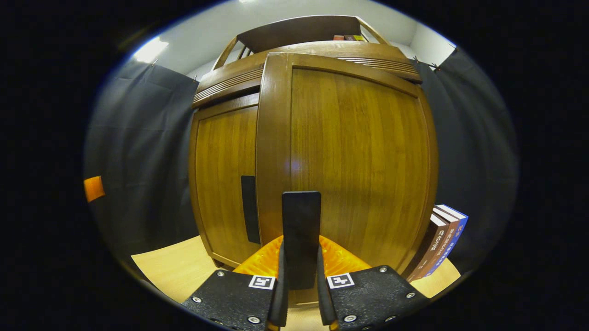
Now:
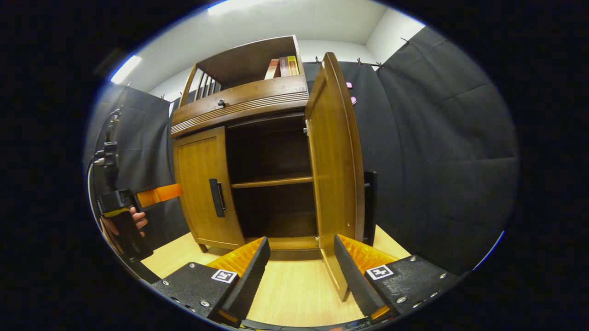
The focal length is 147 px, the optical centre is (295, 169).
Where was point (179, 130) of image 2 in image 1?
[205, 97]
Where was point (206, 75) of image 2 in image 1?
[248, 49]
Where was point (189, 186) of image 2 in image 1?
[207, 182]
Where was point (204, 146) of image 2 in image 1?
[238, 121]
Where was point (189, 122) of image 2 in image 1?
[219, 86]
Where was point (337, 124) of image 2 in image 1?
moved
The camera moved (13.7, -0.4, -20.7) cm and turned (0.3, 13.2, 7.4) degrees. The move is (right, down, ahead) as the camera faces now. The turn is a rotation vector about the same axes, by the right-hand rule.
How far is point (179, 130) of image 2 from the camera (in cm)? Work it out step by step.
In image 1: (205, 97)
Lens distortion: too large to triangulate
Depth ≈ 44.3 cm
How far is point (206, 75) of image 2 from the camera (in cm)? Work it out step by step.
In image 1: (248, 49)
Lens distortion: too large to triangulate
Depth ≈ 65.1 cm
